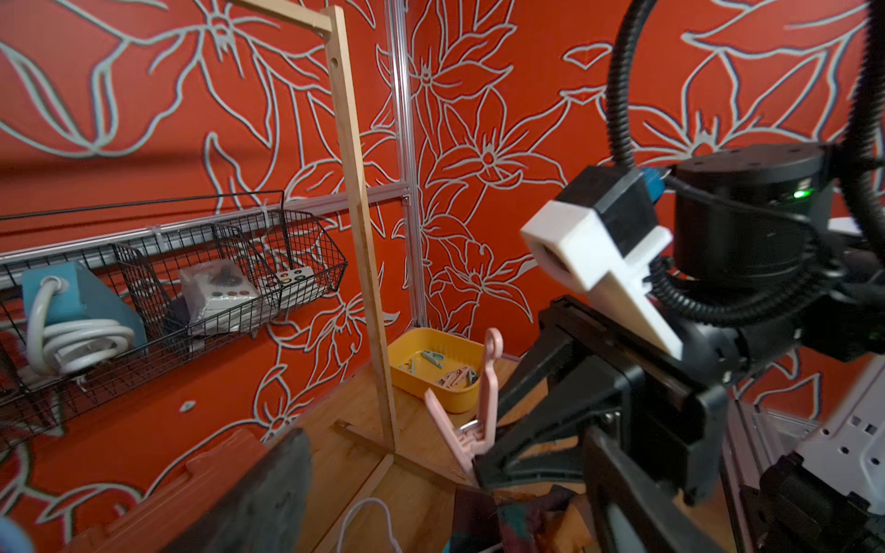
1. Hey, is the hand aimed at the pink clothespin at [468, 440] to within about 3cm?
No
2. What is the projected distance from the fingertips to the pink clothespin at [468, 440] along the approach direction (cm)? Roughly is fine.
Roughly 4cm ahead of the tips.
